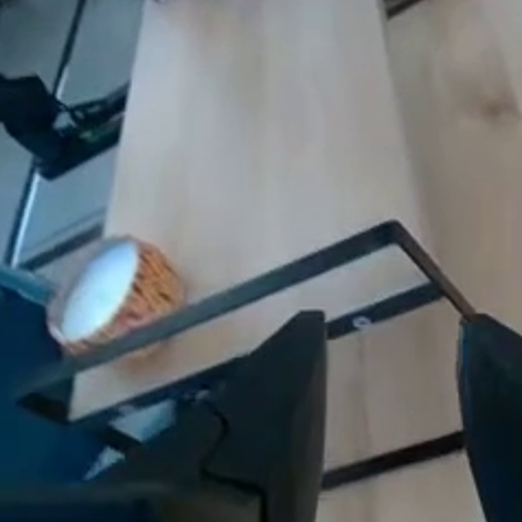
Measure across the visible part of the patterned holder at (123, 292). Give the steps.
Actual size ≈ 6.6 cm
Edge pixels: (49, 318), (168, 262)
Apparent size = sqrt((168 - 49)^2 + (318 - 262)^2) = 132 px
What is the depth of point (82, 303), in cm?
33.8
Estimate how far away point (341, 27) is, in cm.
40.7
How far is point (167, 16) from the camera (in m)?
0.543
